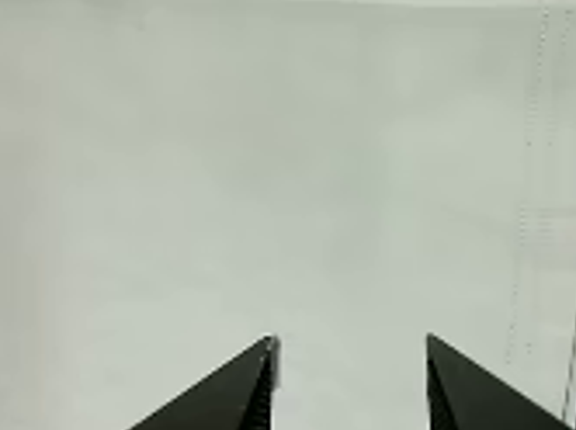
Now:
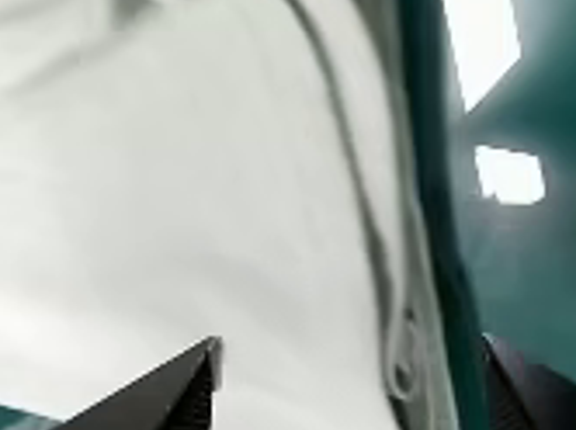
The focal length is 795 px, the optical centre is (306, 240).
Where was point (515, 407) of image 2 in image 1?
on the gripper
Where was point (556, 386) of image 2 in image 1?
on the gripper
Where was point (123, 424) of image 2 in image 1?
on the gripper
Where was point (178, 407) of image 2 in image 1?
on the gripper
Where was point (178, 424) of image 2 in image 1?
on the gripper
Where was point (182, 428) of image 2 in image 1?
on the gripper
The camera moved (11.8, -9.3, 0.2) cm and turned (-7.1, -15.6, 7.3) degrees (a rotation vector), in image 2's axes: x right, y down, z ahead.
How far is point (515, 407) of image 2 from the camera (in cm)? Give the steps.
Same point in image 1: it moves with the camera, so can't triangulate
Estimated depth ≈ 14.0 cm
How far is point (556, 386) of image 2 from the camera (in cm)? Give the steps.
Same point in image 1: it moves with the camera, so can't triangulate
Estimated depth ≈ 13.6 cm
